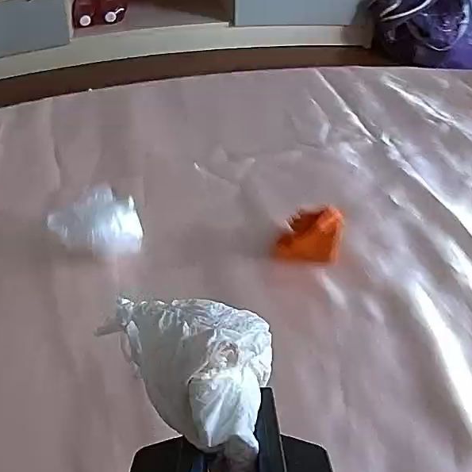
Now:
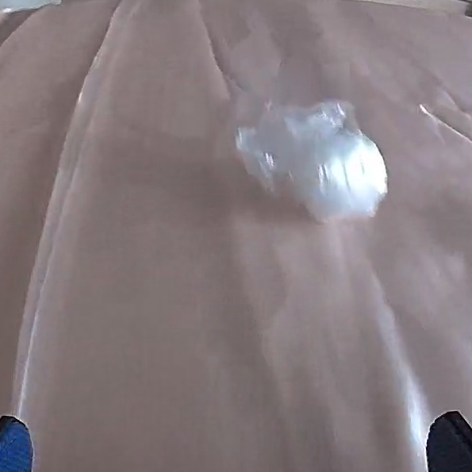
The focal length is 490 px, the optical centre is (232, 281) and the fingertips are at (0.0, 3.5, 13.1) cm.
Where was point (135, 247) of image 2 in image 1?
[0, 294]
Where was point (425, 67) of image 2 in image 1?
[212, 130]
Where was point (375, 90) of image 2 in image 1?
[161, 161]
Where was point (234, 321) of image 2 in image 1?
[52, 329]
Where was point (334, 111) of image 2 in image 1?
[104, 191]
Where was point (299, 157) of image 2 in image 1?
[80, 227]
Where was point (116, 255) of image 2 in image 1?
out of view
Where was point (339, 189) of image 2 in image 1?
[106, 242]
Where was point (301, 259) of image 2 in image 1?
[93, 288]
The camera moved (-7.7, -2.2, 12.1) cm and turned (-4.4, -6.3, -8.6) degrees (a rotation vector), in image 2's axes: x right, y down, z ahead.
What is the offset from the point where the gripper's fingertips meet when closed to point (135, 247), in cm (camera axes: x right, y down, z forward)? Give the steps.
Match in image 1: (0, 294)
Lens distortion: too large to triangulate
Estimated depth ≈ 18.1 cm
Right of the camera = (x − centre x) × depth ÷ focal length = (135 − 232) × 18.1 ÷ 490 = -3.6 cm
Down from the camera = (y − centre y) × depth ÷ focal length = (247 − 281) × 18.1 ÷ 490 = -1.3 cm
Offset = (right, down, depth) − fingertips = (-3.6, -1.3, 18.1) − (0.0, 3.5, 13.1) = (-3.6, -4.8, 5.0) cm
If I closed now, would that point be between the fingertips? no
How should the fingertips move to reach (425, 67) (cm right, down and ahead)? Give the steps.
Match in image 1: (212, 130)
Lens distortion: too large to triangulate
Estimated depth ≈ 27.7 cm
Right of the camera ≈ 12.5 cm
Down from the camera ≈ -13.8 cm
Offset = (right, down, depth) − fingertips = (12.5, -13.8, 27.7) − (0.0, 3.5, 13.1) = (12.5, -17.3, 14.6) cm
If I closed now, would that point be between the fingertips? no
